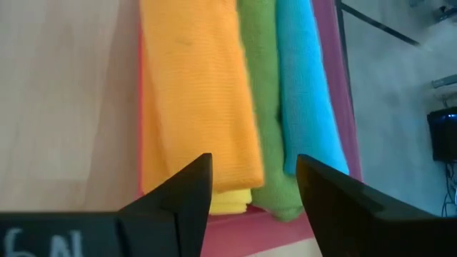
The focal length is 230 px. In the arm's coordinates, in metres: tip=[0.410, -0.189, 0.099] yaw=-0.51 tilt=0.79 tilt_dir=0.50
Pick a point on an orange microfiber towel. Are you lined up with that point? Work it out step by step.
Orange microfiber towel: at (201, 104)
Spot straight below the gripper: (221, 174)
Offset right in the picture ~ -0.015 m
Offset up in the picture ~ 0.040 m
Picture right, in the arm's axes = (cos(yaw), sin(yaw)) = (cos(-0.51), sin(-0.51)) = (0.873, -0.488)
Picture up, in the arm's axes = (-sin(yaw), cos(yaw)) = (0.488, 0.873)
Move = offset right * picture right + offset up * picture up = -0.015 * (0.873, -0.488) + 0.040 * (0.488, 0.873) = (0.006, 0.042) m
Target = tip + move = (0.410, -0.189) + (0.006, 0.042) = (0.416, -0.147) m
Length of the move = sqrt(0.006**2 + 0.042**2) = 0.042 m
Lined up (within 0.02 m)? 0.042 >= 0.02, so no
